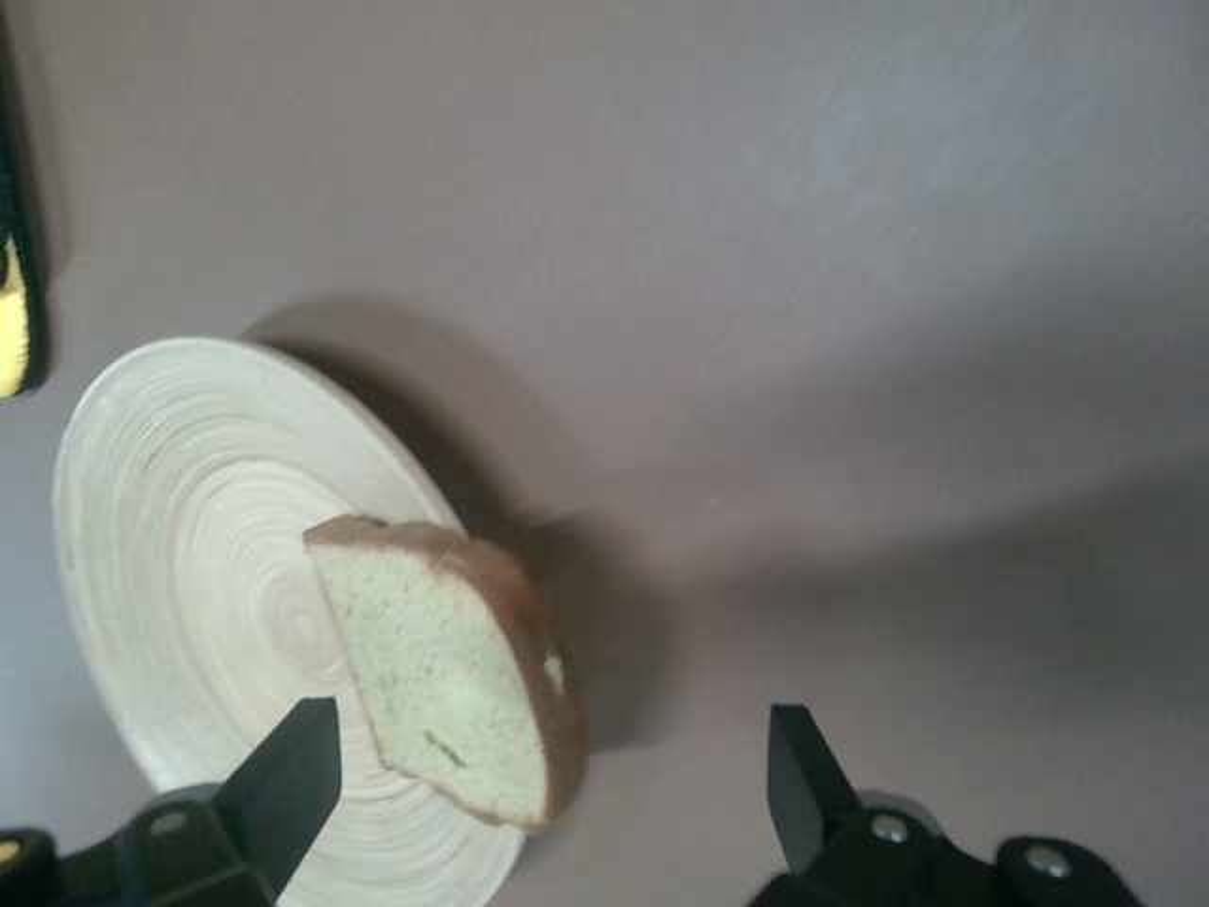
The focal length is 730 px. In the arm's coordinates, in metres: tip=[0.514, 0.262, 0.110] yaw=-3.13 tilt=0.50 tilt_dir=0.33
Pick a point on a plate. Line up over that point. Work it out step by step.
Plate: at (208, 448)
Spot straight below the gripper: (725, 544)
Offset right in the picture ≈ -0.248 m
Offset up in the picture ≈ 0.016 m
Picture right, in the arm's axes = (cos(yaw), sin(yaw)) = (cos(-3.13), sin(-3.13)) = (-1.000, -0.012)
Picture up, in the arm's axes = (-sin(yaw), cos(yaw)) = (0.012, -1.000)
Move = offset right * picture right + offset up * picture up = -0.248 * (-1.000, -0.012) + 0.016 * (0.012, -1.000) = (0.248, -0.013) m
Target = tip + move = (0.514, 0.262) + (0.248, -0.013) = (0.762, 0.249) m
Length of the move = sqrt(0.248^2 + (-0.013)^2) = 0.248 m
Lined up before the move (within 0.02 m)? 0.248 >= 0.02, so no
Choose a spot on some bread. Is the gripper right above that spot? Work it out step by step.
Bread: at (450, 637)
Spot straight below the gripper: (725, 544)
Offset right in the picture ≈ -0.076 m
Offset up in the picture ≈ -0.023 m
Picture right, in the arm's axes = (cos(yaw), sin(yaw)) = (cos(-3.13), sin(-3.13)) = (-1.000, -0.012)
Picture up, in the arm's axes = (-sin(yaw), cos(yaw)) = (0.012, -1.000)
Move = offset right * picture right + offset up * picture up = -0.076 * (-1.000, -0.012) + (-0.023) * (0.012, -1.000) = (0.076, 0.024) m
Target = tip + move = (0.514, 0.262) + (0.076, 0.024) = (0.590, 0.286) m
Length of the move = sqrt(0.076^2 + 0.024^2) = 0.080 m
Lined up (within 0.02 m)? 0.080 >= 0.02, so no
